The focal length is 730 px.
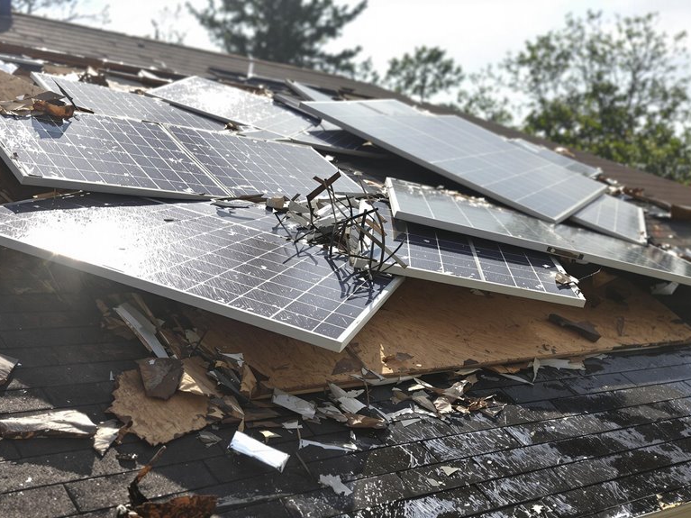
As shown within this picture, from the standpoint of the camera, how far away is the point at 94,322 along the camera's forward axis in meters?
5.62

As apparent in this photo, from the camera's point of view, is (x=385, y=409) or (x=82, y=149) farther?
(x=82, y=149)

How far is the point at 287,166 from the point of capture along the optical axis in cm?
849

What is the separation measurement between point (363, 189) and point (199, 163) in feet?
6.01

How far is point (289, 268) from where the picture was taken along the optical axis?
19.7ft

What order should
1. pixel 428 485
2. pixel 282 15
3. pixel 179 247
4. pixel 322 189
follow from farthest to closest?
pixel 282 15
pixel 322 189
pixel 179 247
pixel 428 485

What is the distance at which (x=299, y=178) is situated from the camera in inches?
323

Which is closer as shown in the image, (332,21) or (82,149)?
(82,149)

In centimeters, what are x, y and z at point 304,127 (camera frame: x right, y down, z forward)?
(-58, -189, 1054)

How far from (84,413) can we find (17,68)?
7.66 metres

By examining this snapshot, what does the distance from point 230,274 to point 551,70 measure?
4520 centimetres

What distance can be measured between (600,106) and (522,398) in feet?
137

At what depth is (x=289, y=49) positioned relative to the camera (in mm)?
49313

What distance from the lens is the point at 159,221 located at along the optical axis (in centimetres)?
628

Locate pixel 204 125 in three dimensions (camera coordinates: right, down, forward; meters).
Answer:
(-1.79, -1.70, 9.40)

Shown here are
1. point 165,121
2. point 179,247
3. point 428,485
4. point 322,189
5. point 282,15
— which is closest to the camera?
point 428,485

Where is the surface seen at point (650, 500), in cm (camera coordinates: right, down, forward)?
(229, 182, 549)

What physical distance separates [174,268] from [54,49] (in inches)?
427

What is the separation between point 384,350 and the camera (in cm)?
631

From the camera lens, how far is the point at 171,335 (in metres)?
5.61

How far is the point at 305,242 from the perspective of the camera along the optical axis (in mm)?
6623

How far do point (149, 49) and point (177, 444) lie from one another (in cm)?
1399

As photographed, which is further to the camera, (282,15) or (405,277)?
(282,15)
